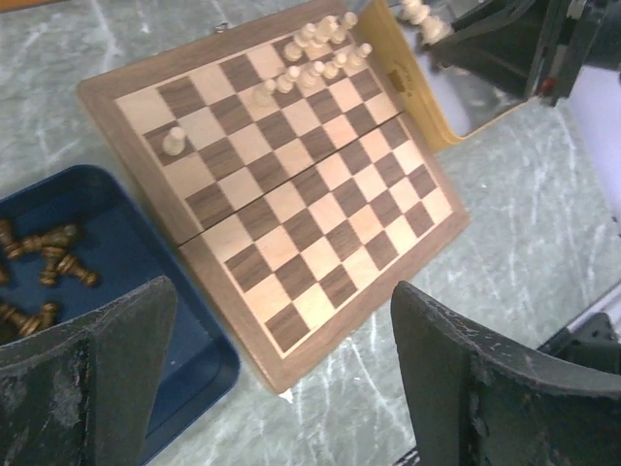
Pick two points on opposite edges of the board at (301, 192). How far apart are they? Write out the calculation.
Real size ≈ 28.6 cm
Endpoints: (203, 39), (375, 308)
Size in the image = √((375 - 203)² + (308 - 39)²) = 319 px
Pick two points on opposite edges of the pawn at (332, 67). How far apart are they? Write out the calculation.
Real size ≈ 2.9 cm
Endpoints: (324, 76), (346, 54)
Size in the image = √((346 - 324)² + (76 - 54)²) = 31 px
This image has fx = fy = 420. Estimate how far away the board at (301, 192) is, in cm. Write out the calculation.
Depth = focal length × real size / size in the image = 420 × 28.6 / 319 = 37.7 cm
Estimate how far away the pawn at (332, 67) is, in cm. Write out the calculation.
Depth = focal length × real size / size in the image = 420 × 2.9 / 31 = 39.3 cm
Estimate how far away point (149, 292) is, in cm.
12.4
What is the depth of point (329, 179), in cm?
39.4
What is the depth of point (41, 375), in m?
0.072
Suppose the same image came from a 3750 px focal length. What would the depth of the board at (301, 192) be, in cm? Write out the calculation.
Depth = focal length × real size / size in the image = 3750 × 28.6 / 319 = 336.2 cm
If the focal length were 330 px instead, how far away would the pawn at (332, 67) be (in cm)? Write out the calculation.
Depth = focal length × real size / size in the image = 330 × 2.9 / 31 = 30.9 cm
